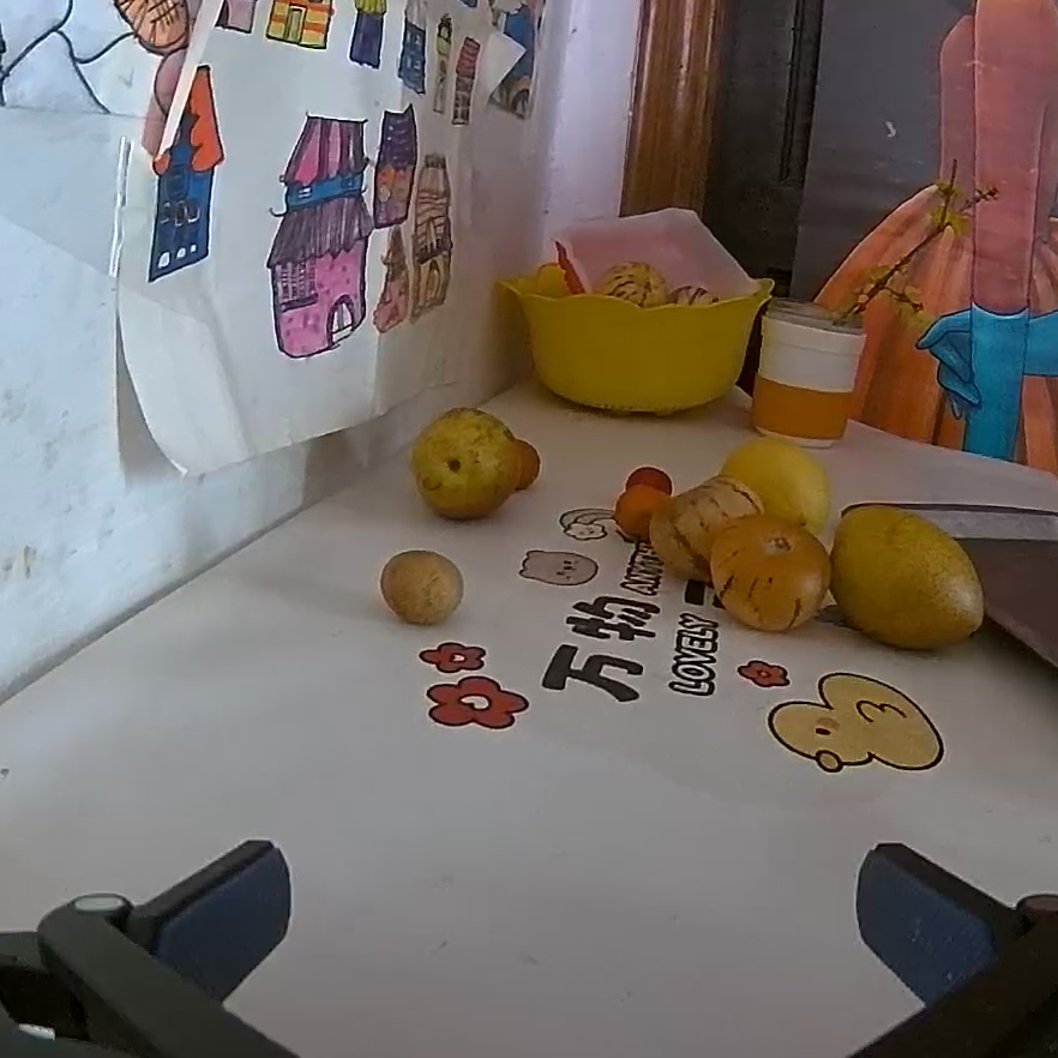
If the orange round fruit @ <769, 567> were pushed toward the right edge of the photo, would it get horizontally farther from the small brown fruit @ <422, 584>?
Options: yes | no
Answer: yes
Between the orange round fruit @ <769, 567> and the image centre, which has the smaller pixel x-coordinate, the centre or the object?
Options: the centre | the object
Answer: the centre
